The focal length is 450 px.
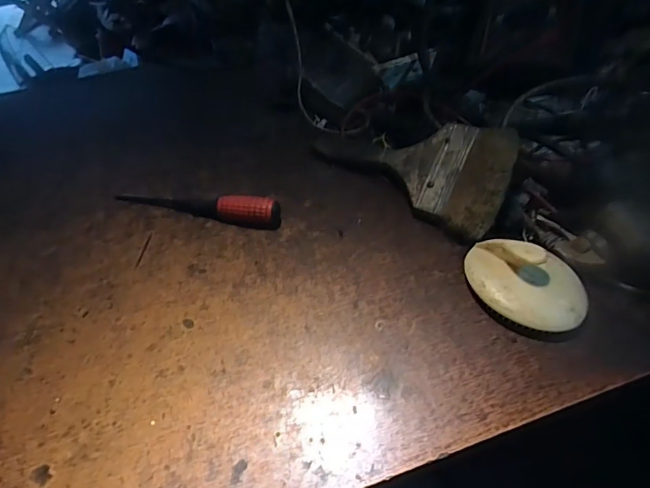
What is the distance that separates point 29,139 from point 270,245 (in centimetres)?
36.2

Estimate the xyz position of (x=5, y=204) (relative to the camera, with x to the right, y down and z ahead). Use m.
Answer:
(-0.319, -0.039, 0.454)

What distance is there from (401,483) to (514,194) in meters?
0.344

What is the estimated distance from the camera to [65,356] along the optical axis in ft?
1.104

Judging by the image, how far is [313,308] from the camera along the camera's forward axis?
0.358 metres

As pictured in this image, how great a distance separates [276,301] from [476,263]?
164 millimetres

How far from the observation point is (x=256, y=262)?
393 mm

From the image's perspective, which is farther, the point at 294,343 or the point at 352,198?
the point at 352,198

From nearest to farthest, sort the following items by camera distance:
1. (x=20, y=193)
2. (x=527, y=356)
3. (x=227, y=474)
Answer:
(x=227, y=474) < (x=527, y=356) < (x=20, y=193)

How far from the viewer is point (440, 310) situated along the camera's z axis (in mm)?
354

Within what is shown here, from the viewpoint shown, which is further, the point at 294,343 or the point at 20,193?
the point at 20,193

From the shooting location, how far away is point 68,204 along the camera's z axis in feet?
1.487

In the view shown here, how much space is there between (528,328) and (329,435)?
0.549 feet

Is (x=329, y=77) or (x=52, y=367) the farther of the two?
(x=329, y=77)

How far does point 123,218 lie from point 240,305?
6.41 inches

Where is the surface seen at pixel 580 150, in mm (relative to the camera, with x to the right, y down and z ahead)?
(241, -88, 429)

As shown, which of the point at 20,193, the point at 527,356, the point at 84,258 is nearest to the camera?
the point at 527,356

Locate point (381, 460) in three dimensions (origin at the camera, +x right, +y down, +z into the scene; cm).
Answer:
(3.5, 13.3, 28.0)

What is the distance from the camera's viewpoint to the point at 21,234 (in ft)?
1.383

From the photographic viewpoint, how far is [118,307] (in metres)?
0.366

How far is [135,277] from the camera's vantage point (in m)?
0.386

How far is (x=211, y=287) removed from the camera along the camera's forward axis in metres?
0.376

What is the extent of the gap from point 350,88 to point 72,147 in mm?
342
